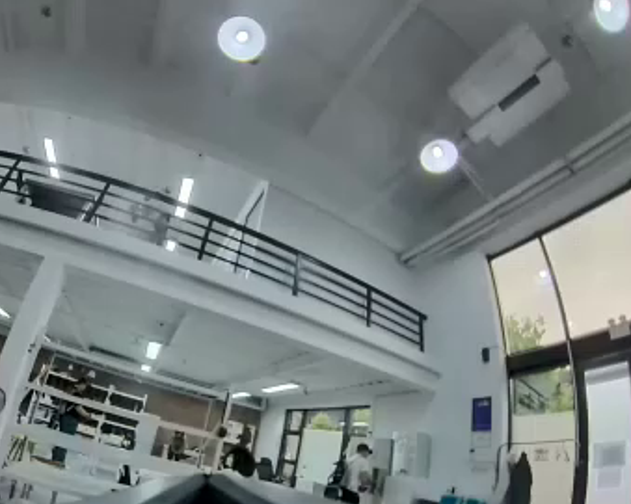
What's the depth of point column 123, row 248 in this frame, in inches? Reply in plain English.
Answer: Point column 123, row 248 appears at a camera distance of 92.7 inches.
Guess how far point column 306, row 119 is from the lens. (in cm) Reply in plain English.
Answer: Point column 306, row 119 is at a depth of 498.4 centimetres.
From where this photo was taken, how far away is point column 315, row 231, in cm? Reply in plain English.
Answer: Looking through the camera, point column 315, row 231 is about 476.3 centimetres away.
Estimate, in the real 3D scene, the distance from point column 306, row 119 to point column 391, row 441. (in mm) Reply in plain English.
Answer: In the real scene, point column 306, row 119 and point column 391, row 441 are separated by 5421 millimetres, point to point.
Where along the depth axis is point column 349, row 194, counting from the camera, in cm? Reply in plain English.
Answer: From where the picture was taken, point column 349, row 194 is about 554.9 centimetres away.
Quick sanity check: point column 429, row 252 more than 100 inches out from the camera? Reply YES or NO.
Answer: YES
